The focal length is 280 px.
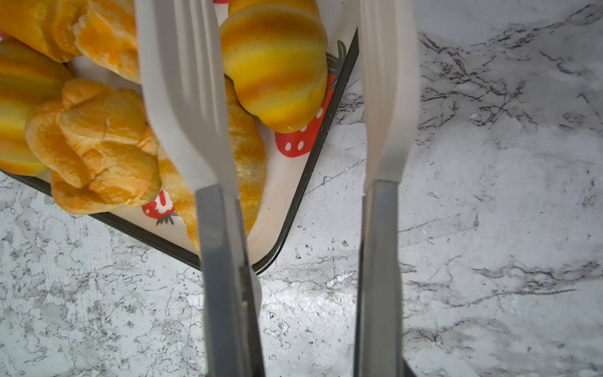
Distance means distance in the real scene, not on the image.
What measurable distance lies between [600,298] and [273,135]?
25.6cm

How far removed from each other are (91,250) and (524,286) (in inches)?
13.69

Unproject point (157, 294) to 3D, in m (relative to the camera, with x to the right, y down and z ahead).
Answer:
(-0.122, 0.085, 0.240)

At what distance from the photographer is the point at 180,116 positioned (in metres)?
0.068

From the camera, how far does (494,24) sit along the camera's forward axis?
0.177 m

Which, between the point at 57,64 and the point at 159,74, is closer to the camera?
the point at 159,74

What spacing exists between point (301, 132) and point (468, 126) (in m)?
0.116

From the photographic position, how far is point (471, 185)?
7.46 inches

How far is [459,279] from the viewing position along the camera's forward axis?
198 mm

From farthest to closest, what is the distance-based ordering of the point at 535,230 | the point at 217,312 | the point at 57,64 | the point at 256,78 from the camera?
the point at 57,64 → the point at 535,230 → the point at 256,78 → the point at 217,312

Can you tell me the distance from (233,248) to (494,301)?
0.703 feet

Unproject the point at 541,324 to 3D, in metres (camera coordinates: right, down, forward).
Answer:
(0.175, 0.093, 0.192)

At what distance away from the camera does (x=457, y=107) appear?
186 mm

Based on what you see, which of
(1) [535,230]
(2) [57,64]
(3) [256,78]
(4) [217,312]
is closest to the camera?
(4) [217,312]

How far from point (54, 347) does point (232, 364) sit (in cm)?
31.1

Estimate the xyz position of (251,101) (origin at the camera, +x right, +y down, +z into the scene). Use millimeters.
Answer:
(-31, -50, 173)

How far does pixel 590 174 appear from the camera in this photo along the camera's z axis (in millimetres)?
177

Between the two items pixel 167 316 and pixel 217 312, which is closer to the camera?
pixel 217 312

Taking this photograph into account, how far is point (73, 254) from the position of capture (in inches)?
9.81

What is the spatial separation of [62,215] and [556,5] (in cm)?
40.0

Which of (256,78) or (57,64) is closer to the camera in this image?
(256,78)

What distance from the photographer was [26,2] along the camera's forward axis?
7.11 inches

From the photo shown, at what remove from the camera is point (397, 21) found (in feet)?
0.219
